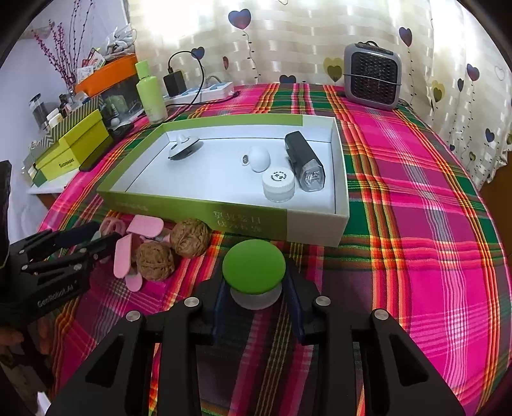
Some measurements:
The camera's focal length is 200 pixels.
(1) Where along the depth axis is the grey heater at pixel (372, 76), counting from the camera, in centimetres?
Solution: ~24.7cm
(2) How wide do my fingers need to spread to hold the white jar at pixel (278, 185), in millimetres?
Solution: ~26mm
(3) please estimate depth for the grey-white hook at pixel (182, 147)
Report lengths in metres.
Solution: ~0.216m
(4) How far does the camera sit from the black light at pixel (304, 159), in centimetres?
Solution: ~15.5cm
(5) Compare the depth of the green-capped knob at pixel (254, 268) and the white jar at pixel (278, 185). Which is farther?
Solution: the white jar
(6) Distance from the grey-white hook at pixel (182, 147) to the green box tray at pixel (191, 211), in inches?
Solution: ~4.5in
